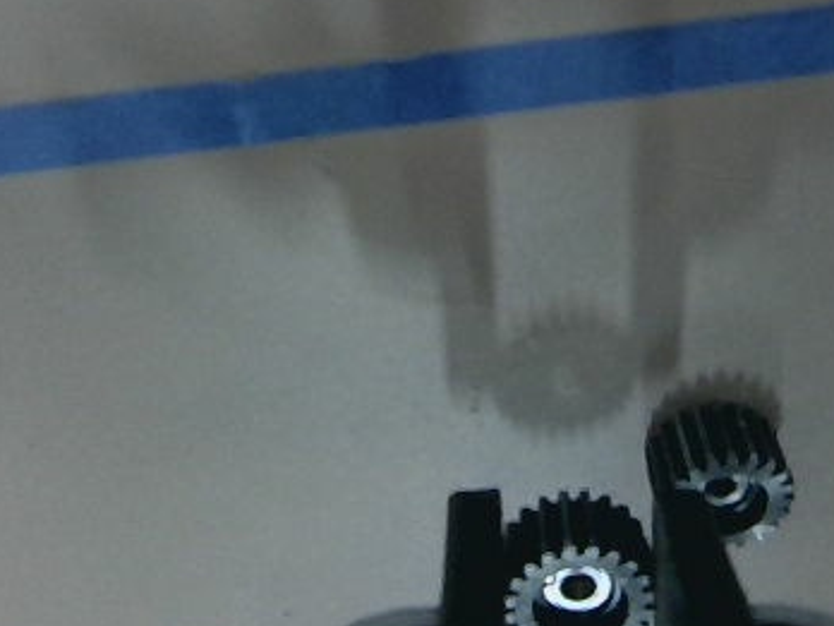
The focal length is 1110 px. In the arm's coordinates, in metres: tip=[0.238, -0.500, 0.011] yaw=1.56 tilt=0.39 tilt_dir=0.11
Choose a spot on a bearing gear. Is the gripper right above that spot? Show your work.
Bearing gear: at (583, 600)
Where the gripper would land: (574, 543)
Gap right in the picture ≈ 0.001 m
Gap up in the picture ≈ -0.010 m
Picture right, in the arm's axes = (cos(yaw), sin(yaw)) = (cos(1.56), sin(1.56)) = (0.011, 1.000)
Picture up, in the arm's axes = (-sin(yaw), cos(yaw)) = (-1.000, 0.011)
Move = gap right × picture right + gap up × picture up = 0.001 × (0.011, 1.000) + (-0.010) × (-1.000, 0.011) = (0.010, 0.001) m
New position = tip + move = (0.238, -0.500) + (0.010, 0.001) = (0.248, -0.499) m
Distance to move = √(0.010² + 0.001²) = 0.010 m
Lined up (within 0.02 m)? 0.010 < 0.02, so yes
